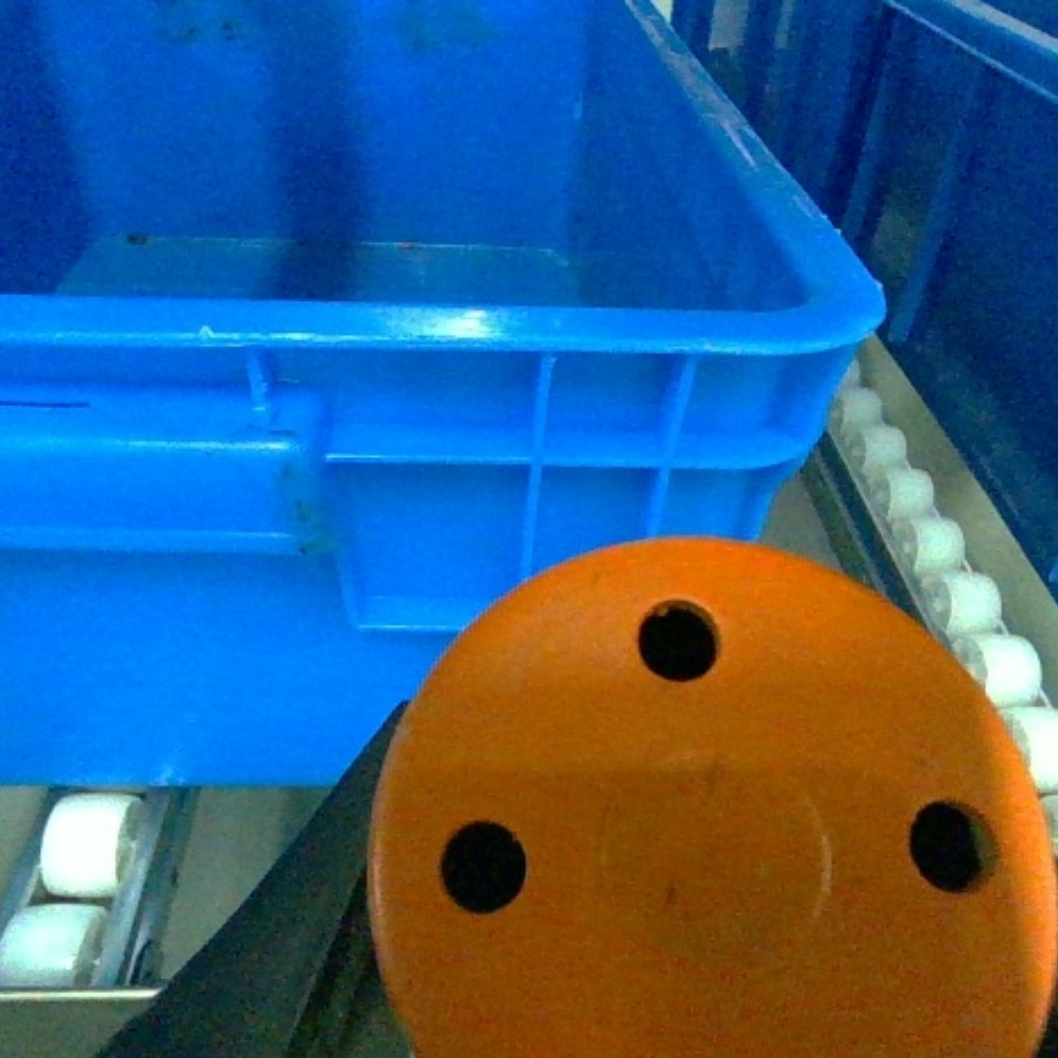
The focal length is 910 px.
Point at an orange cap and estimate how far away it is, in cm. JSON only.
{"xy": [710, 791], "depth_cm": 6.3}
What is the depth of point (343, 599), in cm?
18.2
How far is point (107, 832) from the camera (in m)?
0.262
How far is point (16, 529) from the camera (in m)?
0.165
